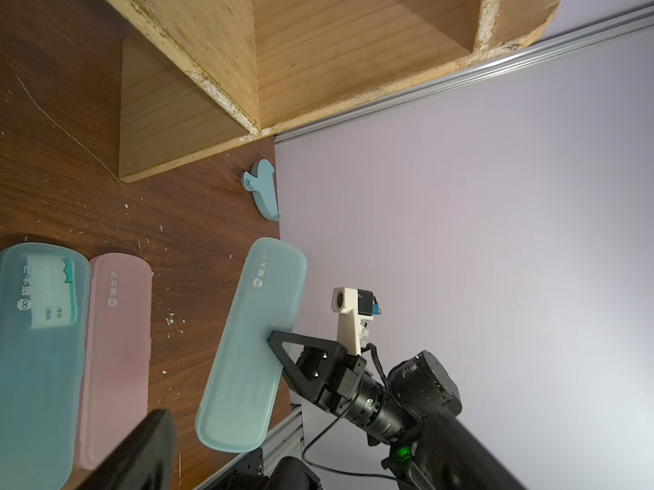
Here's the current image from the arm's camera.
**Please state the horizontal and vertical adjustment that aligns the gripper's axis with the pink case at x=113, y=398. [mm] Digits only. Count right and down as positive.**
[-224, 207]

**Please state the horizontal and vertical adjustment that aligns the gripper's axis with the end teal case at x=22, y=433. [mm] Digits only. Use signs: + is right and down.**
[-253, 165]

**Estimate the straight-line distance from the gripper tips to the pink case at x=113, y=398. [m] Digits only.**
0.348

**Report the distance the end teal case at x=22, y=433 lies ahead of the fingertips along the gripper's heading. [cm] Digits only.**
10.2

